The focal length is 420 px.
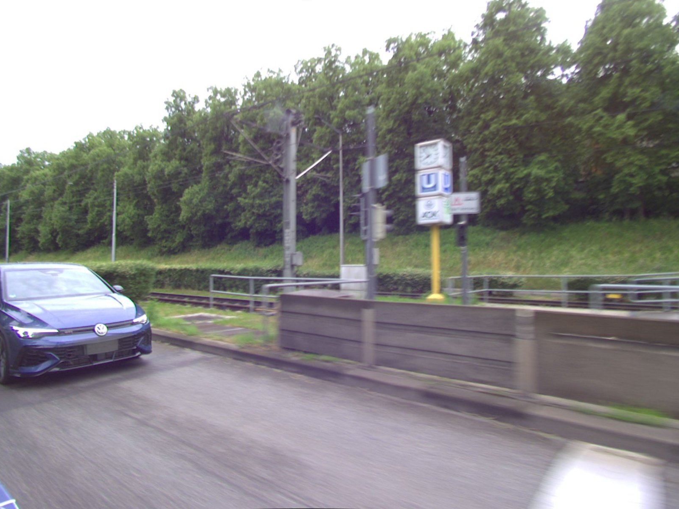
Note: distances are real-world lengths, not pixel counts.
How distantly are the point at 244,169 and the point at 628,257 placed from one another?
31.3m

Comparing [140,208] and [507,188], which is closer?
[507,188]

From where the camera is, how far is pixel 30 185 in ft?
205

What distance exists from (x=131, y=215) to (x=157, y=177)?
20.5 feet

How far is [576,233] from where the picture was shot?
2704 cm

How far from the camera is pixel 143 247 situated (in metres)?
49.5

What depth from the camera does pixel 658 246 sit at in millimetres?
23804

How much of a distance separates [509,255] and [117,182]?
46.9m

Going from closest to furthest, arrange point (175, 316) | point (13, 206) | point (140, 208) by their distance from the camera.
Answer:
point (175, 316) → point (140, 208) → point (13, 206)

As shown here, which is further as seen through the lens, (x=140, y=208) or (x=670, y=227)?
(x=140, y=208)

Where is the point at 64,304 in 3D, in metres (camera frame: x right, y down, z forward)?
(-4.00, 0.72, 5.89)

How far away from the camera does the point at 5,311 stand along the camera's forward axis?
5404 mm

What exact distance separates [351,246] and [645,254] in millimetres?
18108

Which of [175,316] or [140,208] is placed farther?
[140,208]

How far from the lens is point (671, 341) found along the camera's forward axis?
349 centimetres

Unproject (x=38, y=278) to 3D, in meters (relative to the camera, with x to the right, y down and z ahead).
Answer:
(-5.61, 0.43, 7.52)

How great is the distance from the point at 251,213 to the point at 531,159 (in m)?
22.9

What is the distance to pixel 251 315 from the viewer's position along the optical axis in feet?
30.4

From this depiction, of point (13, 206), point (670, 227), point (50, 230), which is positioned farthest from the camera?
point (13, 206)

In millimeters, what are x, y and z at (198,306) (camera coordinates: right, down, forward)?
(-3642, 1321, 10697)

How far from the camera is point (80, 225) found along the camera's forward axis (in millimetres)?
56571

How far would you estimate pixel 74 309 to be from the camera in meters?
5.91

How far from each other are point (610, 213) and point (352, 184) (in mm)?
19461
